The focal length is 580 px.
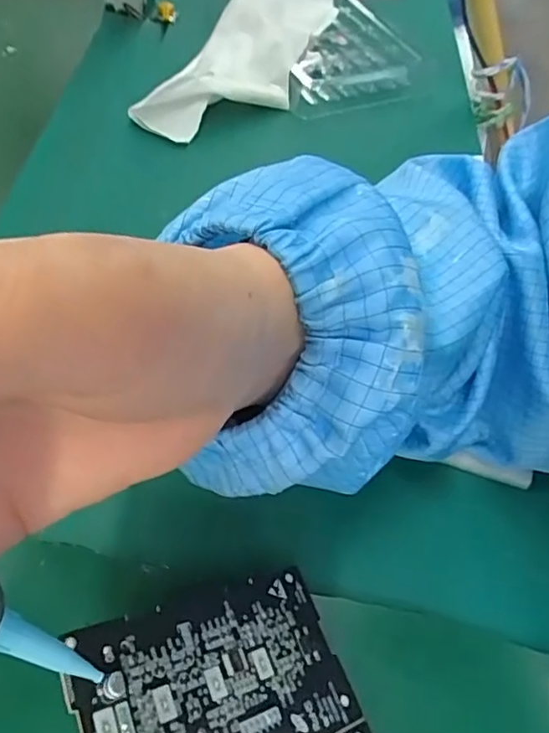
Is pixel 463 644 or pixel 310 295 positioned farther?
pixel 463 644

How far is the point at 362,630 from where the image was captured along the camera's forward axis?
0.24 metres

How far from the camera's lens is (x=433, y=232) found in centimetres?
23.1

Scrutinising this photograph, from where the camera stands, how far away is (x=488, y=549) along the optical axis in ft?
0.92

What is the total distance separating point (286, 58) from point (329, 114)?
0.06m

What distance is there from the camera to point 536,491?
29.7 cm

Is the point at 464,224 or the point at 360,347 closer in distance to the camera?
the point at 360,347

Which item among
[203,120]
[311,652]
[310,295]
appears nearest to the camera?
[310,295]

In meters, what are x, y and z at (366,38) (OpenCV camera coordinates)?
(0.084, -0.303, 0.547)

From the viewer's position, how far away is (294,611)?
0.719 feet

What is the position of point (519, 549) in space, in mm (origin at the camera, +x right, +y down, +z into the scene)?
(113, 85, 280)

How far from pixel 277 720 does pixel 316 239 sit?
15.5 cm

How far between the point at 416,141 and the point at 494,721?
1.436 feet

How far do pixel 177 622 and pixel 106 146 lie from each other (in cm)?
38.6

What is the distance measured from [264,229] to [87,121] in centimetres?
39.3

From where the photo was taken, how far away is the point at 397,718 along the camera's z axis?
231mm

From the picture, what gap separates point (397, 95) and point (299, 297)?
439mm

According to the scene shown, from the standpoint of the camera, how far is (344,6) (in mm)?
575

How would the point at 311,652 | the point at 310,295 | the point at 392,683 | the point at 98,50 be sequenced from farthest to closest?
the point at 98,50, the point at 392,683, the point at 311,652, the point at 310,295

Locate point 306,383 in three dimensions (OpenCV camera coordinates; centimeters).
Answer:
(0.8, 0.4, 15.0)

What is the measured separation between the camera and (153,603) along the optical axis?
19.2cm

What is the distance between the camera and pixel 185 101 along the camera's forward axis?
444 mm

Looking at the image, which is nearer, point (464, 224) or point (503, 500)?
point (464, 224)
